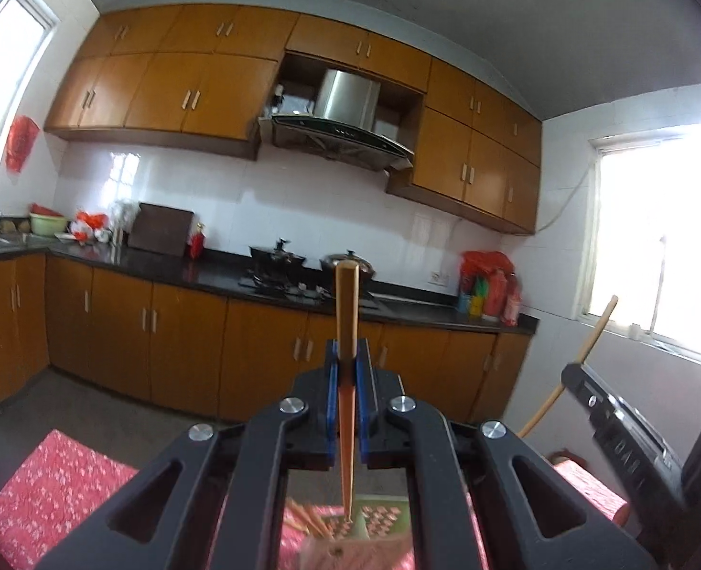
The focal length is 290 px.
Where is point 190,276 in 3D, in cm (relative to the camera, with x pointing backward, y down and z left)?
(-122.0, -3.5, 74.1)

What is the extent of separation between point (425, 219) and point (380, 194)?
1.252ft

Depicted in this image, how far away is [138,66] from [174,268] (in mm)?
1278

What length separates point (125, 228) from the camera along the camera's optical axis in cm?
141.2

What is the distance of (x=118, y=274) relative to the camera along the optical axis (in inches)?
41.10

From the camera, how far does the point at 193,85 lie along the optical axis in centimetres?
114.4

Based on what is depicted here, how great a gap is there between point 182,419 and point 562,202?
105.87 inches

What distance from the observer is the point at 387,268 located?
197.2cm

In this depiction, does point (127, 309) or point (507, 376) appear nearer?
point (127, 309)

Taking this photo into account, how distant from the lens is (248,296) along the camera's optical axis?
4.025ft

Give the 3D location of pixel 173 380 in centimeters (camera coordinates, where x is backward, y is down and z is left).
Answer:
(-118.8, 47.1, 85.9)

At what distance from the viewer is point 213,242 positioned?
1655 millimetres

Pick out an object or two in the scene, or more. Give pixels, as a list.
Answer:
- perforated utensil holder (348, 543)
- red floral cloth (51, 481)

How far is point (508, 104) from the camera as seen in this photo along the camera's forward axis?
1.65m

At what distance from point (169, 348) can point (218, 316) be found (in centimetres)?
30.4

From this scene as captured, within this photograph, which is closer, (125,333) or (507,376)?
(125,333)

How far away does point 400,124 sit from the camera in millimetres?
1788

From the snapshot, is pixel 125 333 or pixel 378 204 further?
pixel 378 204
